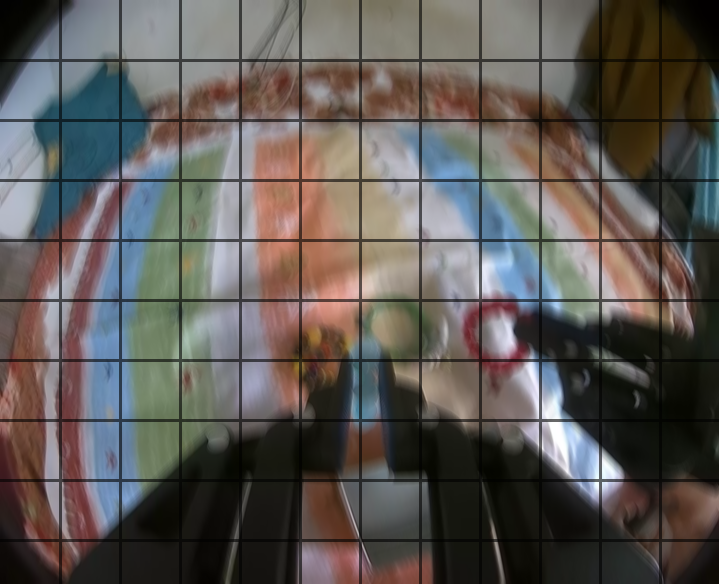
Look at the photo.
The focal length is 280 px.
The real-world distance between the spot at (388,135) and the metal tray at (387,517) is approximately 642 millimeters.
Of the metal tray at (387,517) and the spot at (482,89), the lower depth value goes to the metal tray at (387,517).
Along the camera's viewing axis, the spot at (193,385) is 242 millimeters out.
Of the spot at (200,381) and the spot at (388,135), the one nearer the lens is the spot at (200,381).
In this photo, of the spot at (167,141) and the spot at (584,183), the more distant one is the spot at (584,183).
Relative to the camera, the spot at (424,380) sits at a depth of 285 millimeters.
